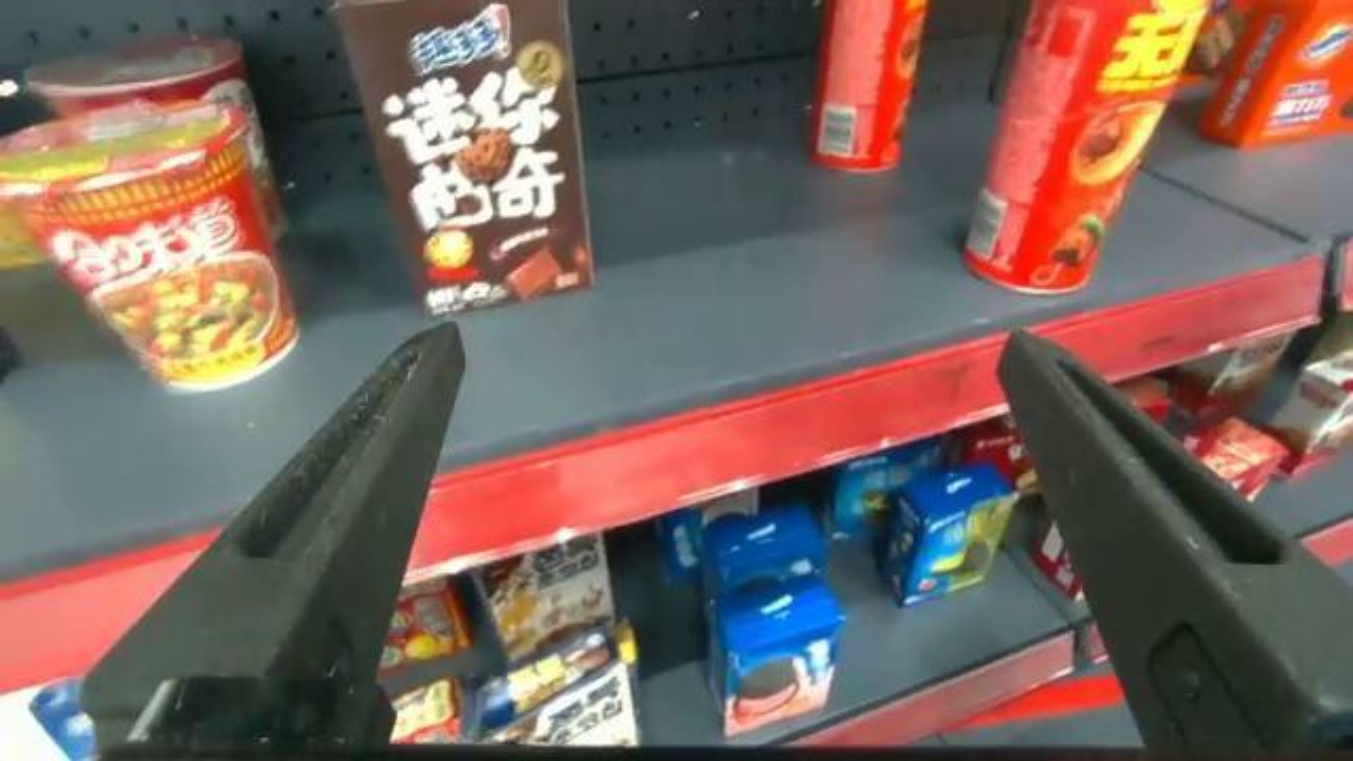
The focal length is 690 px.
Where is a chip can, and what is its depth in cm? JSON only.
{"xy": [872, 39], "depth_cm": 47.0}
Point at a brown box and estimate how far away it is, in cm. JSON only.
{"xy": [461, 64], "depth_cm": 30.5}
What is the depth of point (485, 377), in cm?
32.5
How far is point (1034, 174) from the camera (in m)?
0.364
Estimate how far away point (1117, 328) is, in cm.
38.6
